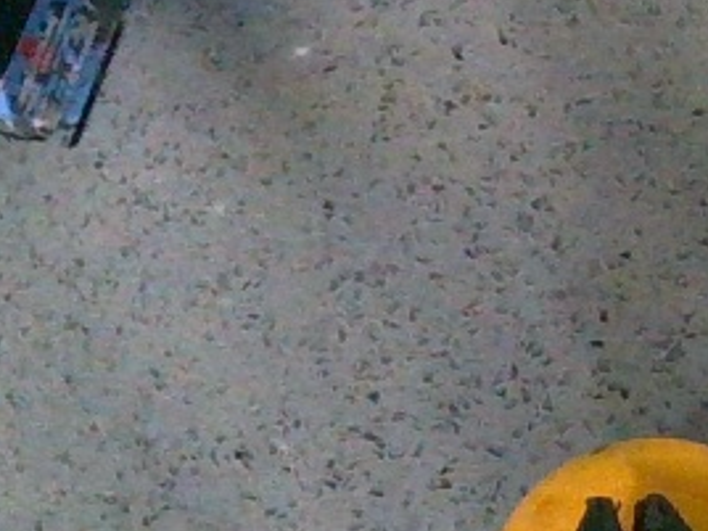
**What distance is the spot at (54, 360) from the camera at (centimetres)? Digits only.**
26.5

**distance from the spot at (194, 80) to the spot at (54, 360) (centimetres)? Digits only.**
7.5

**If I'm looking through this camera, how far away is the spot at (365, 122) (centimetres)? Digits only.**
24.4

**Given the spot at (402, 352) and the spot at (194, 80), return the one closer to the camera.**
spot at (402, 352)

